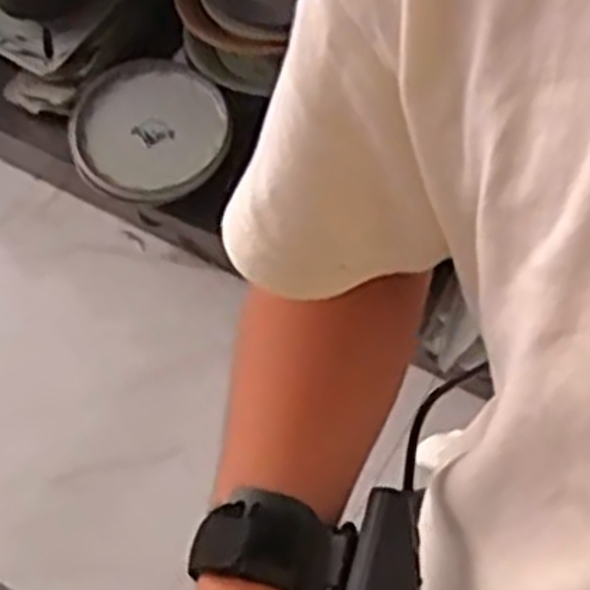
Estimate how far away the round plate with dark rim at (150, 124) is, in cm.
155.0
